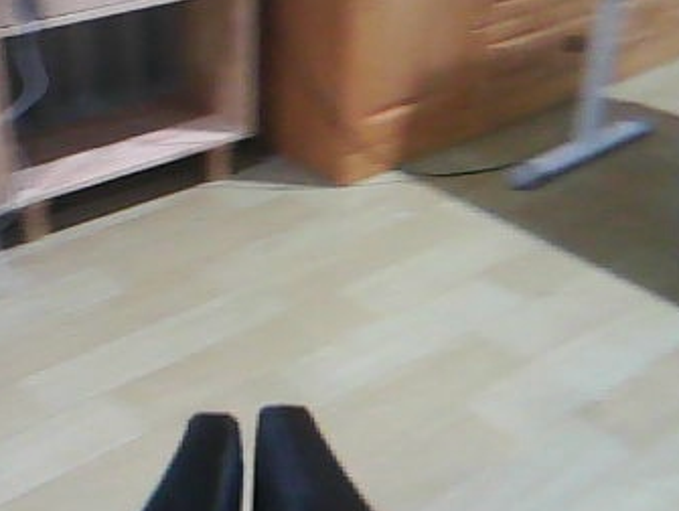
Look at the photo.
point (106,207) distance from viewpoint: 2.0 metres.
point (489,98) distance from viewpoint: 2.3 metres.
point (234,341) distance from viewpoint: 1.6 metres.
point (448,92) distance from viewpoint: 2.2 metres.
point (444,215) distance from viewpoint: 2.0 metres.
